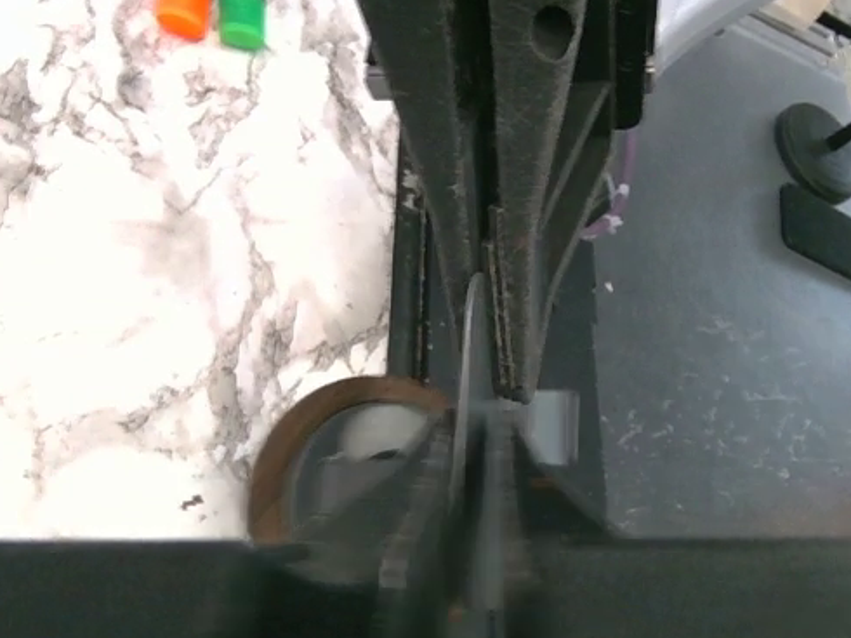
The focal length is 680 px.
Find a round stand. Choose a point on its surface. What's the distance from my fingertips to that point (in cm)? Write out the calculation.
Where the fingertips would meet: at (478, 425), depth ≈ 14.9 cm
Round stand: at (825, 172), depth ≈ 67.9 cm
Forward = object depth − fingertip depth = 67.9 − 14.9 = 53.0 cm
Right of the fingertips ≈ 32.4 cm
Down from the fingertips ≈ -18.5 cm
Distance = √(forward² + right² + down²) = √(53.0² + 32.4² + (-18.5)²) = 64.8 cm
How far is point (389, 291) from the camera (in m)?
0.414
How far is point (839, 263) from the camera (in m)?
0.647
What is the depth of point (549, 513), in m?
0.088
